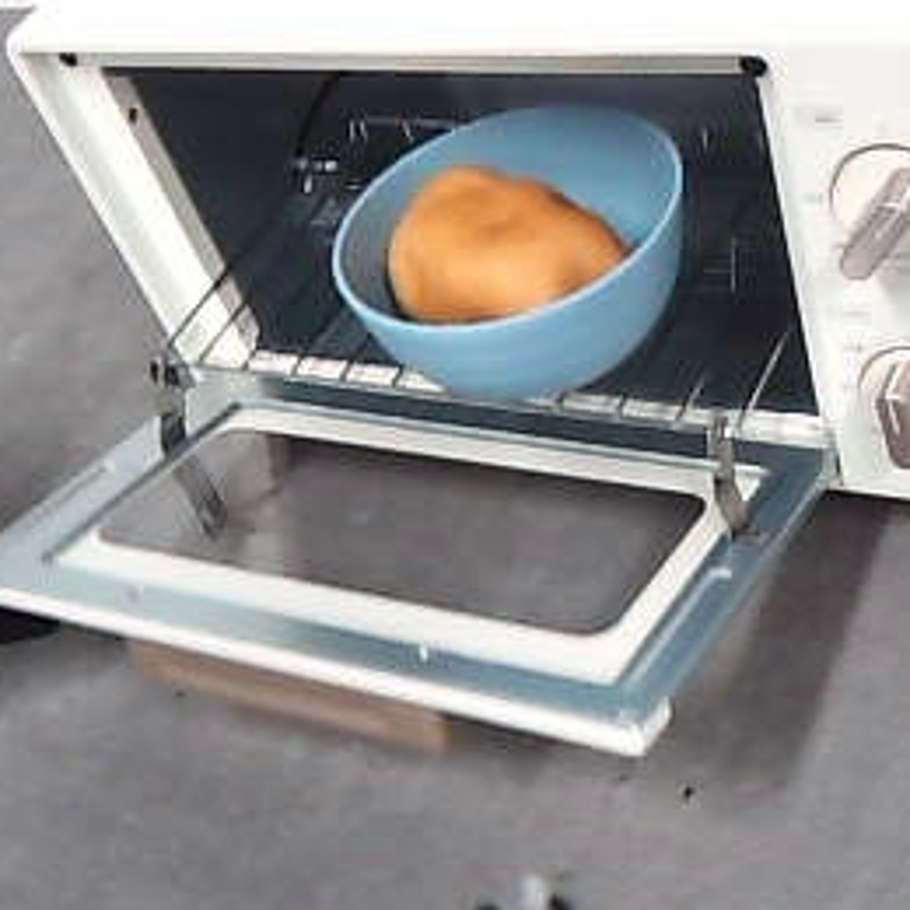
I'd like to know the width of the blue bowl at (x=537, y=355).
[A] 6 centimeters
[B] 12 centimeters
[B]

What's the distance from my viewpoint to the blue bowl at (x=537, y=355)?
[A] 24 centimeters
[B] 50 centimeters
[B]

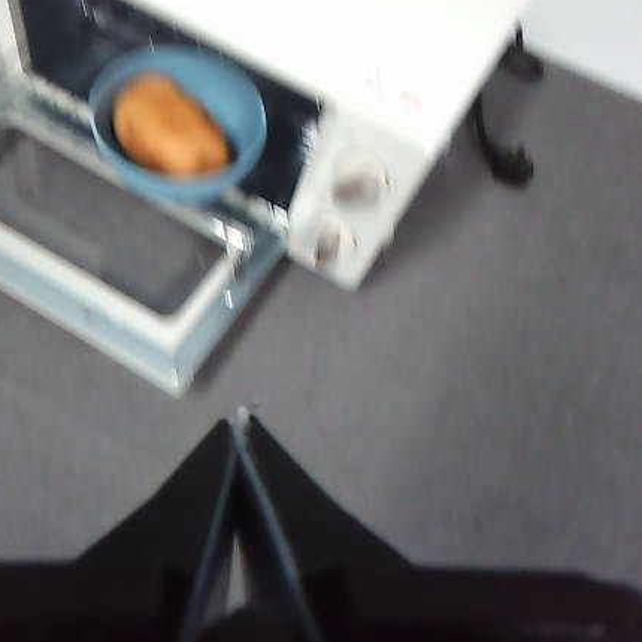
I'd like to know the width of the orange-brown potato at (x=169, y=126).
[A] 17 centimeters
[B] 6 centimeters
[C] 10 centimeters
[B]

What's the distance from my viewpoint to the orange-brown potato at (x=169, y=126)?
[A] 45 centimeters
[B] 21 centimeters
[A]

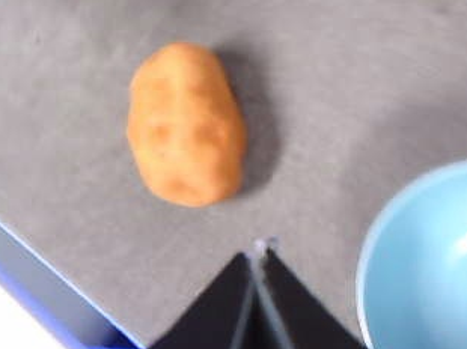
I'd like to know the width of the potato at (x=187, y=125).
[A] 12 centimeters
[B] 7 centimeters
[B]

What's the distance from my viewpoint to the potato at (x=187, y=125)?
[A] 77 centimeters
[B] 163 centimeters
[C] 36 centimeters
[C]

